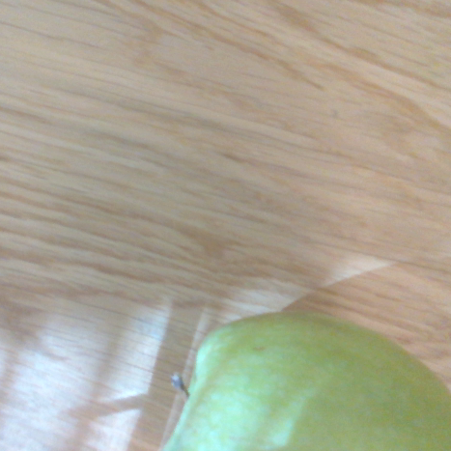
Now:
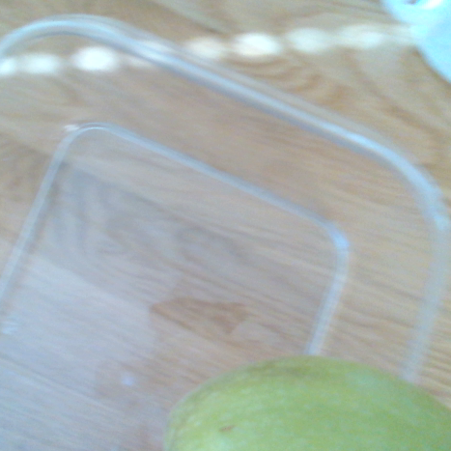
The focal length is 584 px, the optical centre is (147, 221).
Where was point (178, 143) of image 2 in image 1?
out of view
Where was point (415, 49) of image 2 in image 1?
out of view
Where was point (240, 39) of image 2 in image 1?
out of view
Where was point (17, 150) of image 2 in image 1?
out of view
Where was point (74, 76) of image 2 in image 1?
out of view
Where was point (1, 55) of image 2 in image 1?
out of view
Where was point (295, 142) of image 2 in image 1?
out of view
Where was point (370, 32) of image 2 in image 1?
out of view
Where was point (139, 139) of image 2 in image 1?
out of view
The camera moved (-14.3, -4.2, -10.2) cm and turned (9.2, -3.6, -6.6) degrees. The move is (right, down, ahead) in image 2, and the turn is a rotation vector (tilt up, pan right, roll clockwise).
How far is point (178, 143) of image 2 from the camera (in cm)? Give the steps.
Same point in image 1: out of view, so can't triangulate
Depth by eye ≈ 36.0 cm
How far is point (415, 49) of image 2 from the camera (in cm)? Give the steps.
Same point in image 1: out of view, so can't triangulate
Depth by eye ≈ 34.2 cm
